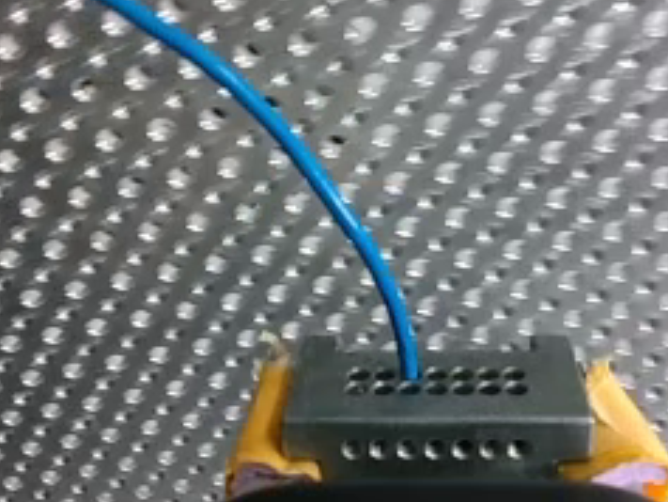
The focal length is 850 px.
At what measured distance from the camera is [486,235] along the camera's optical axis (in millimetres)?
336

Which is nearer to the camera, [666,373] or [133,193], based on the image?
[133,193]

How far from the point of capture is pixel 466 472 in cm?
10.9

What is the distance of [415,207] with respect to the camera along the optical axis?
1.082 feet

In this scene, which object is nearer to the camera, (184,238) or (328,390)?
(328,390)

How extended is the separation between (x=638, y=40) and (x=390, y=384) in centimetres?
21.8

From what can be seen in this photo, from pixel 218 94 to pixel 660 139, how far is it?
0.163 meters

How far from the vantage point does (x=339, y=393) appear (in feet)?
0.372

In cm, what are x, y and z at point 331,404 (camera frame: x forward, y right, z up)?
(11.1, 0.0, -2.0)

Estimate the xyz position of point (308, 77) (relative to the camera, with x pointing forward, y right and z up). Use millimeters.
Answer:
(305, -9, 61)

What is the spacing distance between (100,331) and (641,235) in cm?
23.2

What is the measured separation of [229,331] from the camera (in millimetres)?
371

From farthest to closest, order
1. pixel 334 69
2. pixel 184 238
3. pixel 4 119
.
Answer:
pixel 184 238 → pixel 4 119 → pixel 334 69

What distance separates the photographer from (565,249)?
1.098 feet

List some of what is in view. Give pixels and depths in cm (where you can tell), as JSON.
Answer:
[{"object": "blue cable", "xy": [218, 69]}, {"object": "small grey block", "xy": [441, 404], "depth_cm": 10.9}]

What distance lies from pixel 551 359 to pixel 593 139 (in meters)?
0.209

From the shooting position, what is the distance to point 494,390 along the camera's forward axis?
112 millimetres

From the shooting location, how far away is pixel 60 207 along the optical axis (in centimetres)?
34.4
